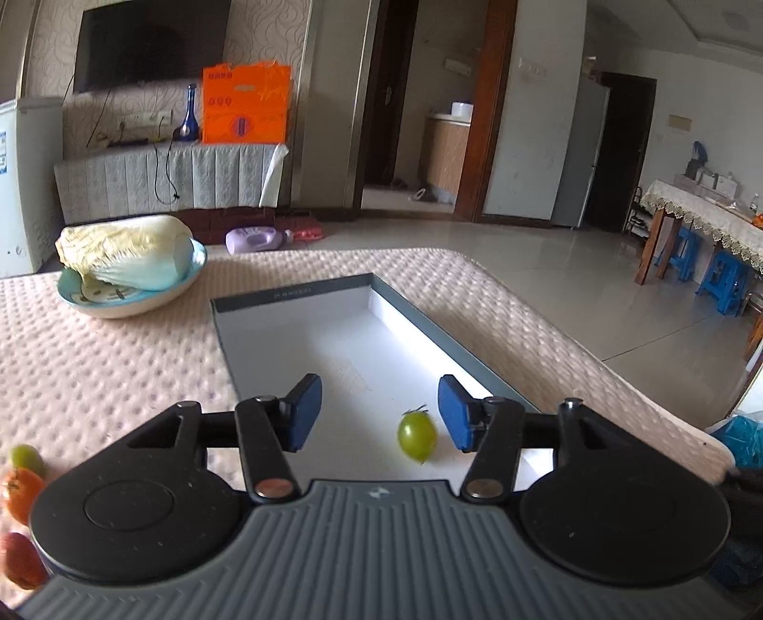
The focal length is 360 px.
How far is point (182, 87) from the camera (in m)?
1.476
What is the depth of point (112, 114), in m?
1.376
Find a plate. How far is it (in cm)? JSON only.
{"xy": [114, 305], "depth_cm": 28.6}
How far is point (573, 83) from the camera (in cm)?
223.5
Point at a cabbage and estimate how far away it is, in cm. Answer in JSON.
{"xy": [124, 257], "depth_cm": 31.3}
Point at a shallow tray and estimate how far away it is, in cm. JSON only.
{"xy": [296, 297], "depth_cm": 34.0}
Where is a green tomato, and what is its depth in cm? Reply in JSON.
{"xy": [417, 437], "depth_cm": 21.4}
